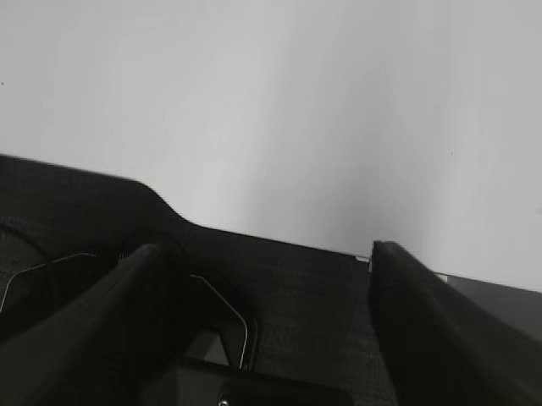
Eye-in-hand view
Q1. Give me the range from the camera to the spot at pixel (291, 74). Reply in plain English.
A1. Roughly 0.32 m from the viewpoint.

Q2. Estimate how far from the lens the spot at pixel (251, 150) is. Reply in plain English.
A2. 0.31 m.

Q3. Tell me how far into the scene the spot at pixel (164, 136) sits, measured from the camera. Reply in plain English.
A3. The depth is 0.31 m.

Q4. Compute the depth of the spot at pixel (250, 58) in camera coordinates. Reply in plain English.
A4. Approximately 0.32 m.

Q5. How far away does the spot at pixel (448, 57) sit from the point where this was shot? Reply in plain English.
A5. 0.32 m, roughly.

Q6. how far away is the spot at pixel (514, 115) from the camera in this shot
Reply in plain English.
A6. Approximately 0.31 m.

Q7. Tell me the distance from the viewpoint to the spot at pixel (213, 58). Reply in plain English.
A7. 0.32 m.

